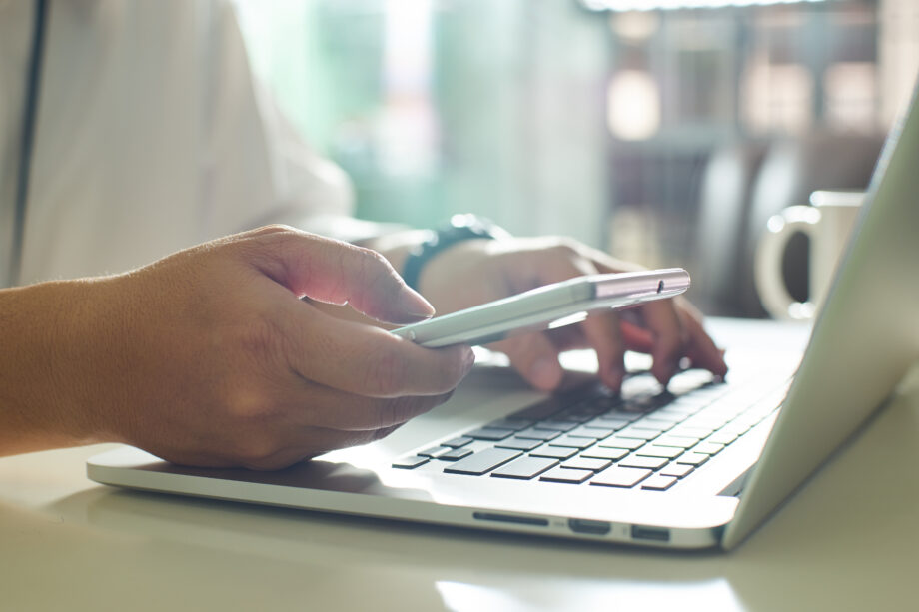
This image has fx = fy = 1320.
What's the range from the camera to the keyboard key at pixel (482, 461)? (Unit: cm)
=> 51.5cm.
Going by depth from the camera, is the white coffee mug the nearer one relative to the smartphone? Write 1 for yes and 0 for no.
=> 0
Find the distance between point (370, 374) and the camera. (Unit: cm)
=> 48.0cm.
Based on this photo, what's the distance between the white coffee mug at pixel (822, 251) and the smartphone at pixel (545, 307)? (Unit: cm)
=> 50.3cm.
